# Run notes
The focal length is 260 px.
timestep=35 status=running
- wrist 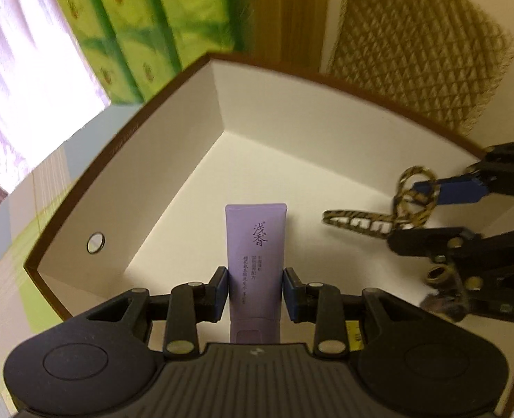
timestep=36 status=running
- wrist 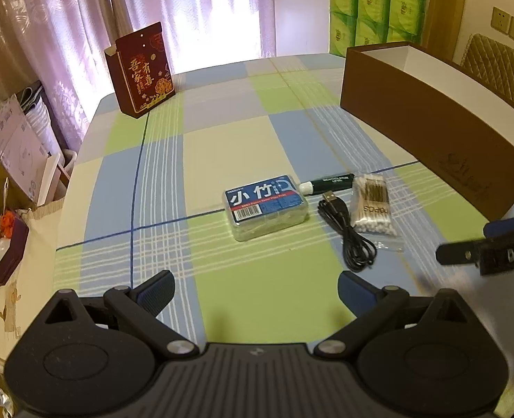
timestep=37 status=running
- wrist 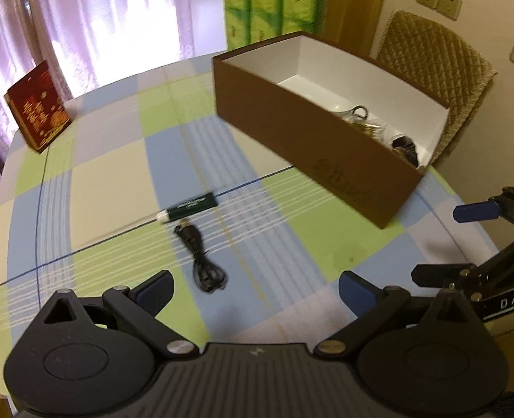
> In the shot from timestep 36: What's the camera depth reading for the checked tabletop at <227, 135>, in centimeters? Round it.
39 centimetres
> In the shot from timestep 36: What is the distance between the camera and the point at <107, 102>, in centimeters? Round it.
51 centimetres
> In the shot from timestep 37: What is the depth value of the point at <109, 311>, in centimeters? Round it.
8 centimetres
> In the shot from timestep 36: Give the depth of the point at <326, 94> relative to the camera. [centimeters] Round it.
46 centimetres
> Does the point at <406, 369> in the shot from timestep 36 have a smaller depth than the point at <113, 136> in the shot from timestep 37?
Yes
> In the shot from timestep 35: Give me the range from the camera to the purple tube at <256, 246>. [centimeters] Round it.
12 centimetres
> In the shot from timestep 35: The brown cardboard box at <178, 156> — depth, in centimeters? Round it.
25 centimetres
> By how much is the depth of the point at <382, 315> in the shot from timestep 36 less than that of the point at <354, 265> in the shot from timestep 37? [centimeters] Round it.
22 centimetres
